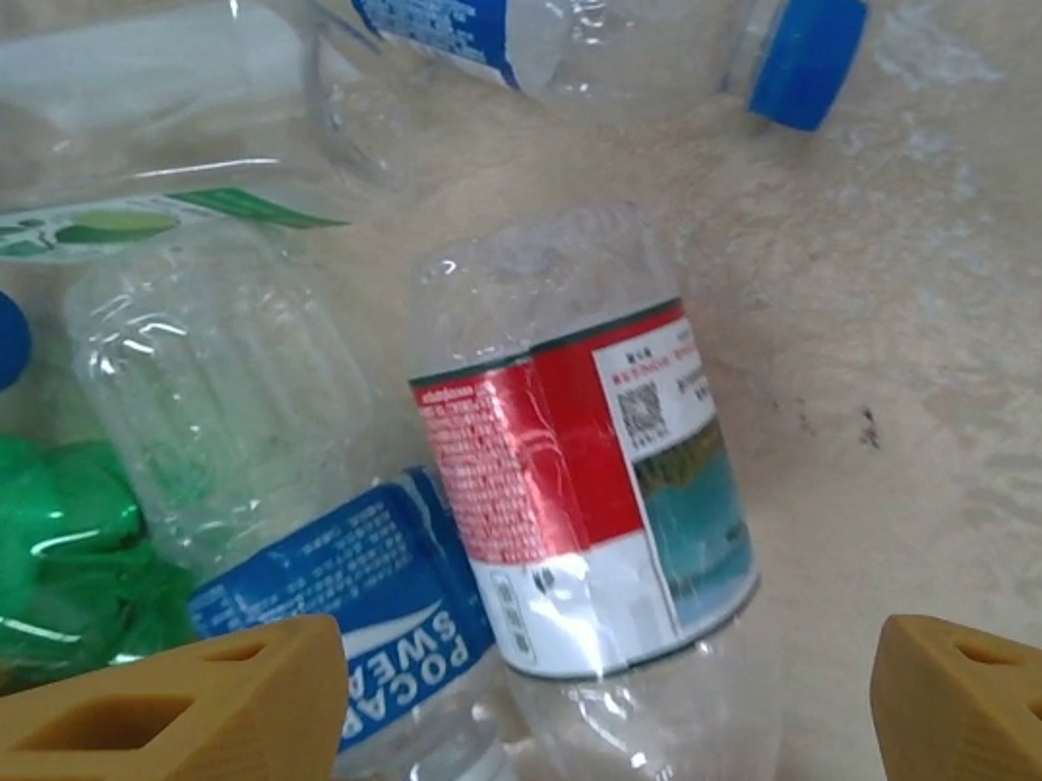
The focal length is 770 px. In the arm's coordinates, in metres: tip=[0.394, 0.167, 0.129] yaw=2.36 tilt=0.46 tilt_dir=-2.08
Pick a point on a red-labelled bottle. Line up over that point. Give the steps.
Red-labelled bottle: at (580, 497)
Going straight down, the gripper lands at: (646, 549)
Gap right in the image ≈ -0.013 m
Gap up in the image ≈ 0.010 m
Image right, in the arm's axes = (cos(yaw), sin(yaw)) = (cos(2.36), sin(2.36)) = (-0.710, 0.704)
Image up, in the arm's axes = (-sin(yaw), cos(yaw)) = (-0.704, -0.710)
Move = gap right × image right + gap up × image up = -0.013 × (-0.710, 0.704) + 0.010 × (-0.704, -0.710) = (0.002, -0.016) m
New position = tip + move = (0.394, 0.167) + (0.002, -0.016) = (0.396, 0.151) m
Length of the move = √(0.002² + (-0.016)²) = 0.016 m
Lined up to begin with (within 0.02 m)? 0.016 < 0.02, so yes
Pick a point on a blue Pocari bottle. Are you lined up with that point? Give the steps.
Blue Pocari bottle: at (357, 623)
Going straight down, the gripper lands at: (646, 549)
Gap right in the image ≈ -0.062 m
Gap up in the image ≈ -0.020 m
Image right, in the arm's axes = (cos(yaw), sin(yaw)) = (cos(2.36), sin(2.36)) = (-0.710, 0.704)
Image up, in the arm's axes = (-sin(yaw), cos(yaw)) = (-0.704, -0.710)
Move = gap right × image right + gap up × image up = -0.062 × (-0.710, 0.704) + (-0.020) × (-0.704, -0.710) = (0.058, -0.029) m
New position = tip + move = (0.394, 0.167) + (0.058, -0.029) = (0.452, 0.138) m
Length of the move = √(0.058² + (-0.029)²) = 0.065 m
Lined up (within 0.02 m)? 0.065 ≥ 0.02, so no
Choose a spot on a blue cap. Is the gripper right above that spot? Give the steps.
Blue cap: at (810, 55)
Going straight down, the gripper lands at: (646, 549)
Gap right in the image ≈ 0.032 m
Gap up in the image ≈ 0.101 m
Image right, in the arm's axes = (cos(yaw), sin(yaw)) = (cos(2.36), sin(2.36)) = (-0.710, 0.704)
Image up, in the arm's axes = (-sin(yaw), cos(yaw)) = (-0.704, -0.710)
Move = gap right × image right + gap up × image up = 0.032 × (-0.710, 0.704) + 0.101 × (-0.704, -0.710) = (-0.094, -0.049) m
New position = tip + move = (0.394, 0.167) + (-0.094, -0.049) = (0.300, 0.118) m
Length of the move = √((-0.094)² + (-0.049)²) = 0.106 m
Lined up (within 0.02 m)? 0.106 ≥ 0.02, so no
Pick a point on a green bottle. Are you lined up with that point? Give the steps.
Green bottle: at (47, 555)
Going straight down, the gripper lands at: (646, 549)
Gap right in the image ≈ -0.145 m
Gap up in the image ≈ -0.011 m
Image right, in the arm's axes = (cos(yaw), sin(yaw)) = (cos(2.36), sin(2.36)) = (-0.710, 0.704)
Image up, in the arm's axes = (-sin(yaw), cos(yaw)) = (-0.704, -0.710)
Move = gap right × image right + gap up × image up = -0.145 × (-0.710, 0.704) + (-0.011) × (-0.704, -0.710) = (0.111, -0.094) m
New position = tip + move = (0.394, 0.167) + (0.111, -0.094) = (0.505, 0.073) m
Length of the move = √(0.111² + (-0.094)²) = 0.145 m
Lined up (within 0.02 m)? 0.145 ≥ 0.02, so no
